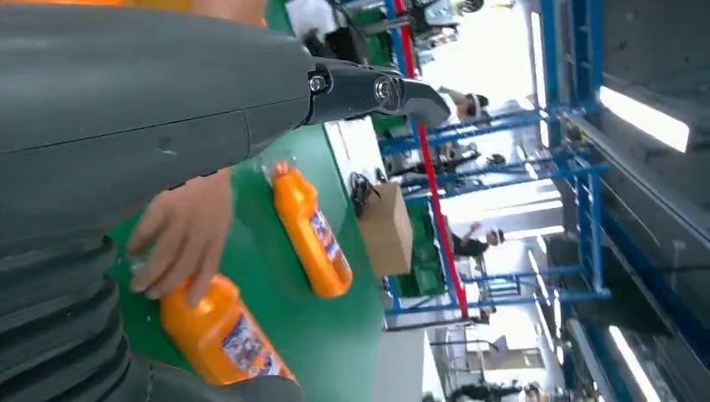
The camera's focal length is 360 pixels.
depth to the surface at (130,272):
0.316 m.
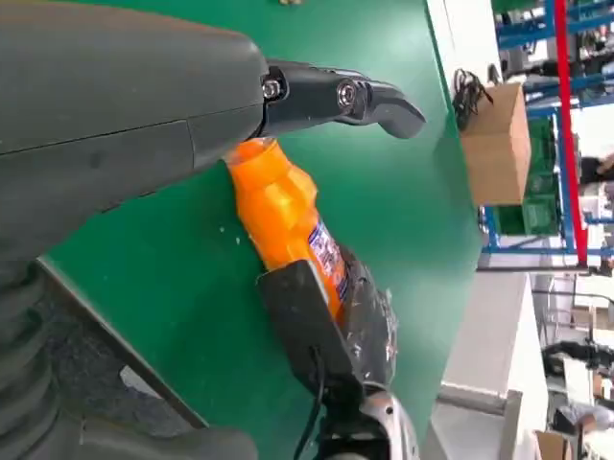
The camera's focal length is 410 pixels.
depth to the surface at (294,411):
0.397 m.
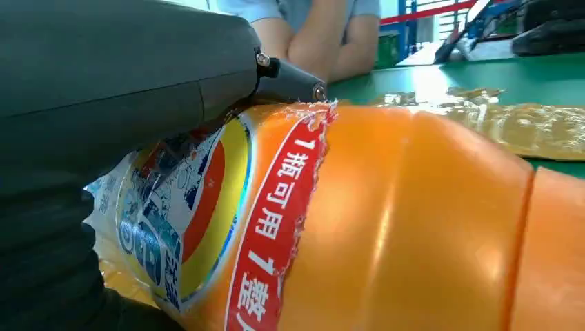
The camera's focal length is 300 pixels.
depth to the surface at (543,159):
0.216 m.
